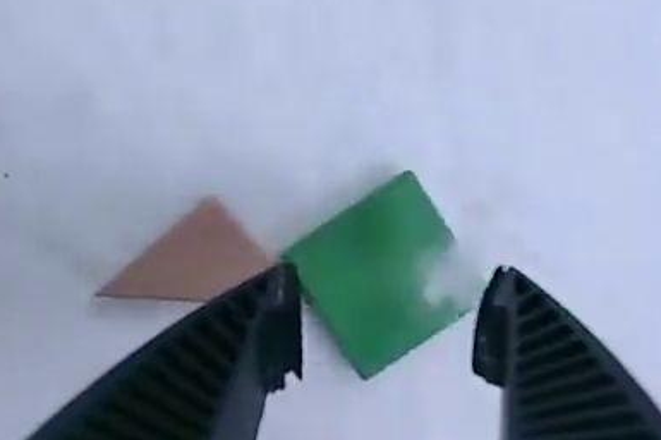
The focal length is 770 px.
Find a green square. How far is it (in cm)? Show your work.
Location: (376, 270)
Opposite edges: (319, 318), (451, 231)
Size in pixels = √((451 − 319)² + (318 − 231)²) = 158 px
True size ≈ 3.6 cm
Distance = focal length × true size ÷ size in pixels = 770 × 3.6 ÷ 158 = 17.5 cm
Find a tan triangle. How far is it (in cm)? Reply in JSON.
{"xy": [193, 253], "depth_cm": 17.6}
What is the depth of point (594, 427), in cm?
9.2
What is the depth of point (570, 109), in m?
0.189
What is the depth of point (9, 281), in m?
0.179
